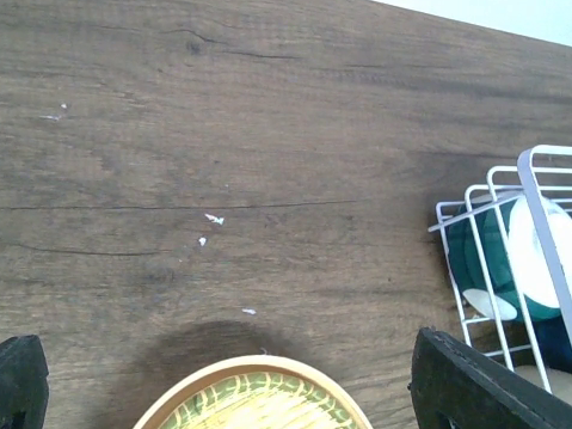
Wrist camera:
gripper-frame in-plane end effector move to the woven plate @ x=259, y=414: right: 0.021 m; down: 0.181 m
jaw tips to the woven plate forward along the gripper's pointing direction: 0.137 m
